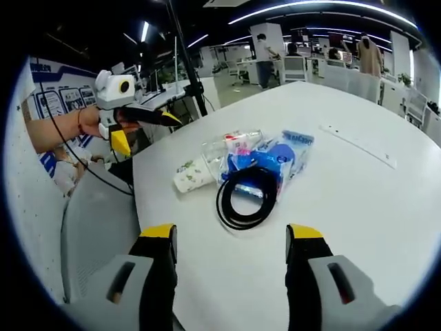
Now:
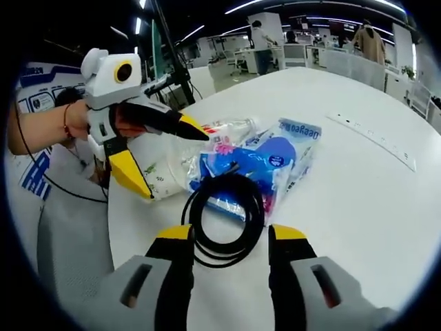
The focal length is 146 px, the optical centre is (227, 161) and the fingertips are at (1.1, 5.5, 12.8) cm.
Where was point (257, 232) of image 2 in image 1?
[271, 205]
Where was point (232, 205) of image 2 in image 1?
[253, 188]
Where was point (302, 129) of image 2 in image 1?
[299, 138]
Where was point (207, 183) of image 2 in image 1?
[233, 174]
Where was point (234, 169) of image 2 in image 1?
[254, 164]
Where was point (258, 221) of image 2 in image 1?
[272, 198]
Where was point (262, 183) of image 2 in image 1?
[274, 172]
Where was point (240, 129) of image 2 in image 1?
[254, 138]
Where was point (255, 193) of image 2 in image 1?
[271, 178]
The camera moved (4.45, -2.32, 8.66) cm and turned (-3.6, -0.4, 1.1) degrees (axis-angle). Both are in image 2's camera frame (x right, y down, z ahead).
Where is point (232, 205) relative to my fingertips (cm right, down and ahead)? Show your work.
Match in image 1: (253, 188)
Lens distortion: small
Corrected for the turn = (253, 188) rotated by (3.6, 0.4, -1.1) degrees = (254, 178)
Shift in y = 178 - 205 = -27 px
Pixels from centre = 178 - 161 = 17 px
Depth = (focal length * move down - pixels from centre * move ahead) / shift = (146 * (-2.32) - 17 * 8.66) / (-27) = (-338.72 - 147.22) / (-27) = -485.94 / (-27) = 18.0 cm
Right of the camera ≈ 0.6 cm
Down from the camera ≈ 5.7 cm
From the fingertips = (right, down, depth) - fingertips = (0.6, 5.7, 18.0) - (1.1, 5.5, 12.8) = (-0.5, 0.2, 5.2) cm
Between the fingers? no
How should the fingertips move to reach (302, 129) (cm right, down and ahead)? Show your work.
Match in image 1: (299, 138)
Lens distortion: too large to triangulate
Estimated depth ≈ 24.9 cm
Right of the camera ≈ 14.2 cm
Down from the camera ≈ -6.1 cm
From the fingertips = (right, down, depth) - fingertips = (14.2, -6.1, 24.9) - (1.1, 5.5, 12.8) = (13.1, -11.6, 12.1) cm
Between the fingers? no
